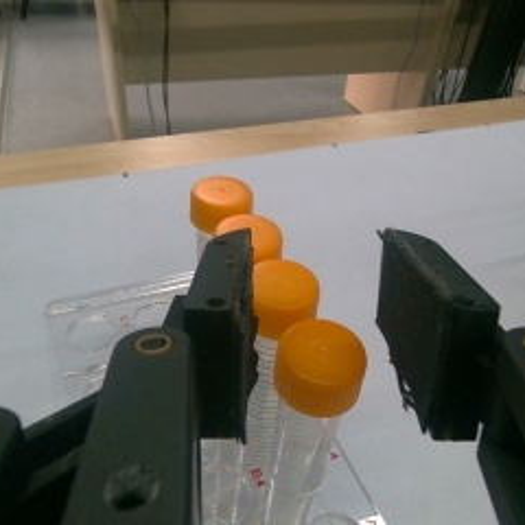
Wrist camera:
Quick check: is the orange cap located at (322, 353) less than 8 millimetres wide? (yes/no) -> no
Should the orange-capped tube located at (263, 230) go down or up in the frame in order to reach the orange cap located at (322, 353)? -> down
